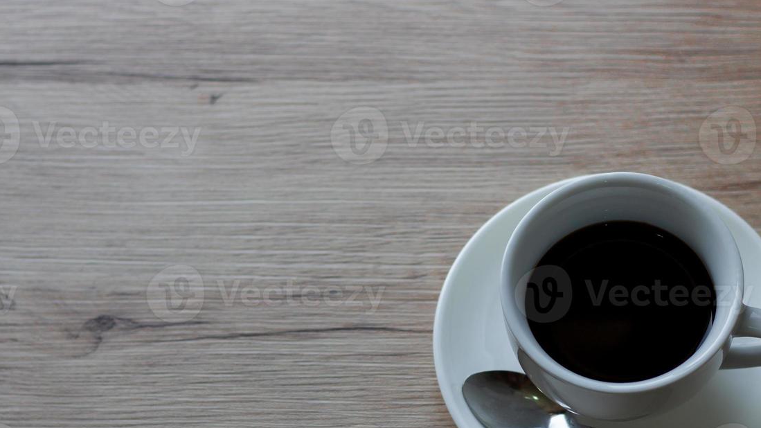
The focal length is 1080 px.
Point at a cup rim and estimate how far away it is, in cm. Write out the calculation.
Position in the image: (602, 183)
Opposite edges: (503, 308), (739, 255)
Apparent size = sqrt((739 - 503)**2 + (308 - 255)**2) = 242 px
Actual size ~ 8.7 cm
Depth = focal length * actual size / apparent size = 1080 * 8.7 / 242 = 38.8 cm
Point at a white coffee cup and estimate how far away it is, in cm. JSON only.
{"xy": [690, 230], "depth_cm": 40.7}
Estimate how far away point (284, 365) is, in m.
0.469
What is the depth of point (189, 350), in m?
0.474
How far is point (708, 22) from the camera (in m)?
0.509
